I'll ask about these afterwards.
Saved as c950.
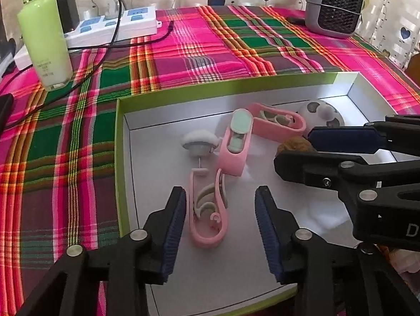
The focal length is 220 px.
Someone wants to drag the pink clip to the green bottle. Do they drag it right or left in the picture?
left
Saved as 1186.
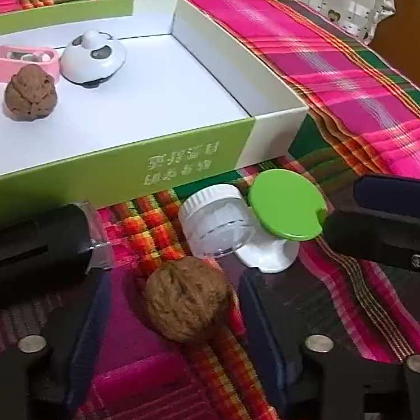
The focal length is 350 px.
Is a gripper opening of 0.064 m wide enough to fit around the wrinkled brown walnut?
yes
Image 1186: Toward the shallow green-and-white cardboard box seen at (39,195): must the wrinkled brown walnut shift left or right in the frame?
left
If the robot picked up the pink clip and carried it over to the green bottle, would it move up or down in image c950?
up
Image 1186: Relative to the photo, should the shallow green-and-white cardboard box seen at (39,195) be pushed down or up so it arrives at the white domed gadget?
up
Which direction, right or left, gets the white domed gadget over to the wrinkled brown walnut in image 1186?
right
